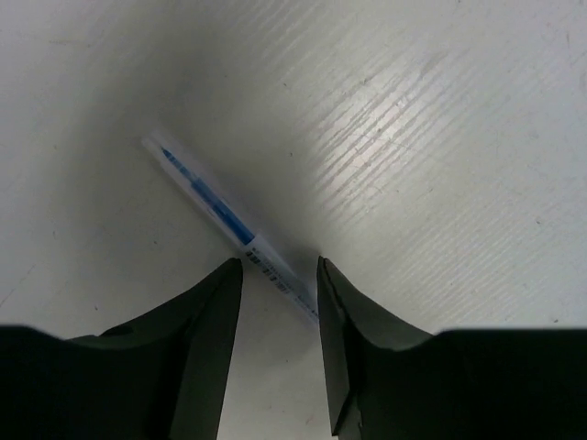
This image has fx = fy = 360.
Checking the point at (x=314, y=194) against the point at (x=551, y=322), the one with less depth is the point at (x=314, y=194).
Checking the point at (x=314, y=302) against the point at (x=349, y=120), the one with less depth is the point at (x=349, y=120).
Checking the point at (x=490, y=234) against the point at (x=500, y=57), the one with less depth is the point at (x=500, y=57).
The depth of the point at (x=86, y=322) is 15.5 cm.
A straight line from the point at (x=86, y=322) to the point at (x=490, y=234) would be 17.8 cm long.
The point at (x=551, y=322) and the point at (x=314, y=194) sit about 13.0 cm from each other.
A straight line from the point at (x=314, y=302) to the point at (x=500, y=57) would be 12.0 cm long.
